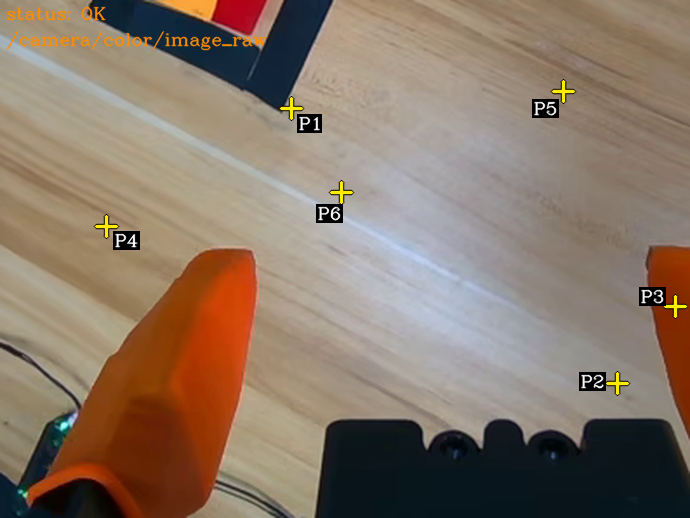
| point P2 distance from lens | 27.6 cm. |
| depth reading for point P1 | 29.6 cm. |
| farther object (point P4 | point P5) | Point P4. |
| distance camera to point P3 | 12.5 cm. |
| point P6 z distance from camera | 29.6 cm. |
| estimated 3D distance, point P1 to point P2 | 18.1 cm. |
